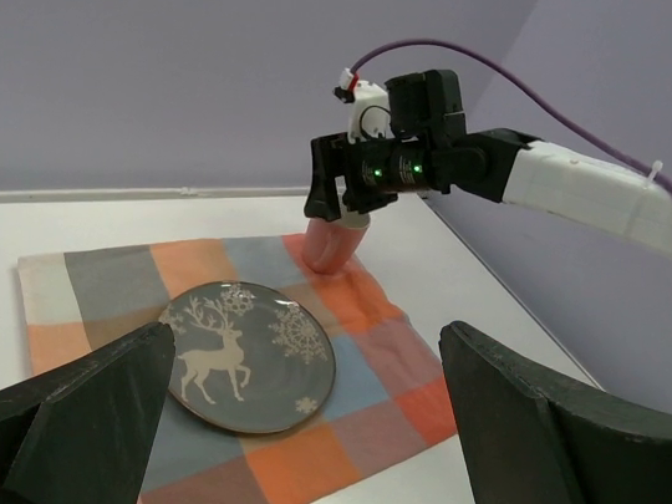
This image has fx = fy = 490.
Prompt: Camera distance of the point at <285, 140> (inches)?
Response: Looks like 32 in.

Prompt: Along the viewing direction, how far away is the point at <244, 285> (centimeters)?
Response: Estimated at 63 cm.

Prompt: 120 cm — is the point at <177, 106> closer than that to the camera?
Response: yes

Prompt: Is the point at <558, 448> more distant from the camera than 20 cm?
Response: no

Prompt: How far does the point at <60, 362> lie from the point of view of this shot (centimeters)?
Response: The camera is 47 cm from the point at <60, 362>.

